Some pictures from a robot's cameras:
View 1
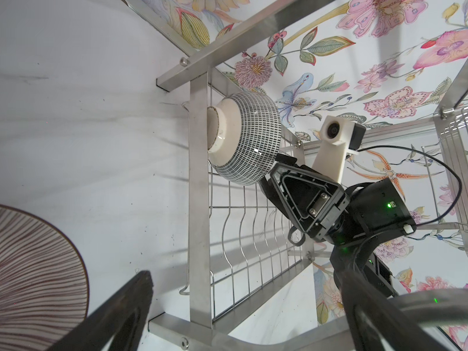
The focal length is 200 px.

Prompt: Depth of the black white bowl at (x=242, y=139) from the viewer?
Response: 0.207 meters.

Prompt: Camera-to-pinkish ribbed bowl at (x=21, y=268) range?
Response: 0.121 meters.

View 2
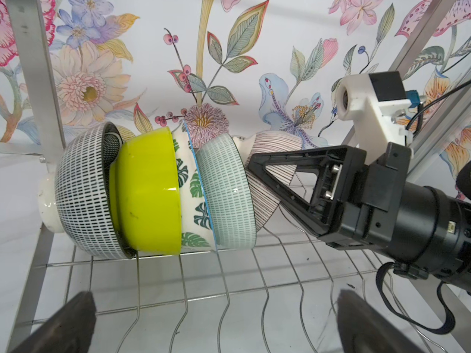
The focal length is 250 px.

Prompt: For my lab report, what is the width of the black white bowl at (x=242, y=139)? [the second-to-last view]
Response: 0.079 meters.

